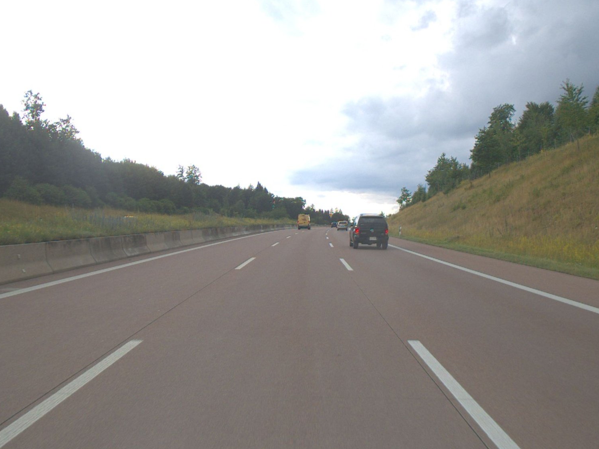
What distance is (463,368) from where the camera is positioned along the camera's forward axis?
667cm

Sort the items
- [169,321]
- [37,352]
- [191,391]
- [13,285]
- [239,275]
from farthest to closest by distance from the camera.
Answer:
[239,275] > [13,285] > [169,321] > [37,352] > [191,391]

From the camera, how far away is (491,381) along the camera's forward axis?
6119 mm

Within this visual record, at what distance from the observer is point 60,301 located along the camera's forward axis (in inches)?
460

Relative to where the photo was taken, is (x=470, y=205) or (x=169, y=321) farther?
(x=470, y=205)

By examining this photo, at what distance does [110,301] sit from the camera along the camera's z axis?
11.7 meters

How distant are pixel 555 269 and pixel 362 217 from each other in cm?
1427

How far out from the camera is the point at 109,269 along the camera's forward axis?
61.4ft

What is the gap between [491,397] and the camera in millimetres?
5534

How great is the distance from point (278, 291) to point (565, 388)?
26.4 feet

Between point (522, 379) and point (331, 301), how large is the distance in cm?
619

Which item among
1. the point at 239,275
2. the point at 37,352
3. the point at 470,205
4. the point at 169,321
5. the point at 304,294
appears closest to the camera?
the point at 37,352

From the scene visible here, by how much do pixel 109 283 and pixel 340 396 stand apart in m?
10.6

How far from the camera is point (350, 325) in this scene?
9335 millimetres

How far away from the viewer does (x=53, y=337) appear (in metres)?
8.24

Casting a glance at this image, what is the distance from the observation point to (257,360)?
22.8 feet

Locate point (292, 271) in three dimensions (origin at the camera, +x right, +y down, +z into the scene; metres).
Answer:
(-0.22, 1.30, 18.61)

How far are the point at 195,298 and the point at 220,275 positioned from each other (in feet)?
17.3

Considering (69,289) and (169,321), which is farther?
(69,289)

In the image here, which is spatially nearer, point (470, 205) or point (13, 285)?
point (13, 285)

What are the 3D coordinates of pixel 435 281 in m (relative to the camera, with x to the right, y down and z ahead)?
(3.40, 1.37, 16.15)

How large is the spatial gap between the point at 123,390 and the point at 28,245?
11.7 metres

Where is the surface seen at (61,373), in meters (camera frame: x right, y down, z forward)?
(-2.30, 1.37, 6.29)
